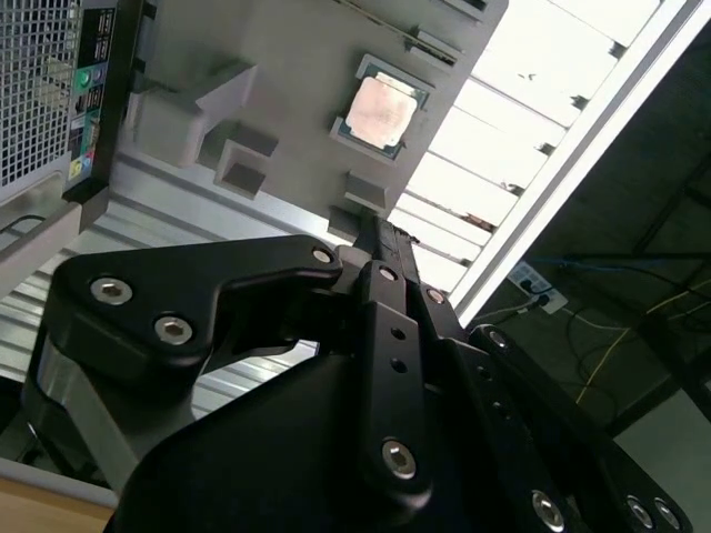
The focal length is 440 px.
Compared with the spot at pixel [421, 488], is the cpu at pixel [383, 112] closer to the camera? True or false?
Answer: false
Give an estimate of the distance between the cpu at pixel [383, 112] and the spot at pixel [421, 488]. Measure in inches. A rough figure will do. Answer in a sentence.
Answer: The spot at pixel [421, 488] lies at a distance from the cpu at pixel [383, 112] of about 12 inches.
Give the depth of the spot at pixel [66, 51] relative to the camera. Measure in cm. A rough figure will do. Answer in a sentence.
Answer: The spot at pixel [66, 51] is at a depth of 26 centimetres.
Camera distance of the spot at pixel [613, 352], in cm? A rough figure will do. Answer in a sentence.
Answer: Seen from the camera, the spot at pixel [613, 352] lies at a depth of 153 centimetres.
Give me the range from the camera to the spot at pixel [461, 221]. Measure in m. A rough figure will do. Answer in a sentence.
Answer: The spot at pixel [461, 221] is at a depth of 0.39 metres.
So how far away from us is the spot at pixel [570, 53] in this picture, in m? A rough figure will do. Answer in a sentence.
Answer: The distance between the lens and the spot at pixel [570, 53] is 0.31 metres.
